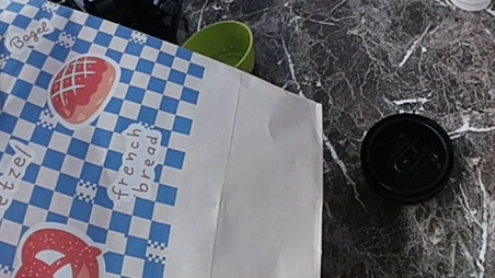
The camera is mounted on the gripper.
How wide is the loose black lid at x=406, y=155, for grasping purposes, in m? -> Probably around 0.088 m.
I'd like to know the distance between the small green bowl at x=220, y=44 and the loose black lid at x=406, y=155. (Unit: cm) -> About 30.5 cm.
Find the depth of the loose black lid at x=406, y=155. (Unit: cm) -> The depth is 35.2 cm.
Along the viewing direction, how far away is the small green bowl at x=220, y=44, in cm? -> Approximately 50.9 cm.
